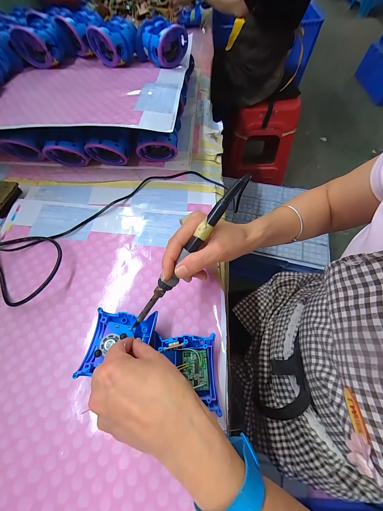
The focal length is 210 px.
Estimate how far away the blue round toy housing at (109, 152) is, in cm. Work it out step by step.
Edges: (84, 150), (128, 153)
Real span ≈ 8.7 cm
Apparent span = √((128 - 84)² + (153 - 150)²) = 44 px
Depth = focal length · real span / apparent span = 210 · 8.7 / 44 = 41.5 cm
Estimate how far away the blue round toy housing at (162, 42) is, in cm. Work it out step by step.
Edges: (135, 41), (188, 41)
Real span ≈ 11.5 cm
Apparent span = 188 - 135 = 53 px
Depth = focal length · real span / apparent span = 210 · 11.5 / 53 = 45.6 cm
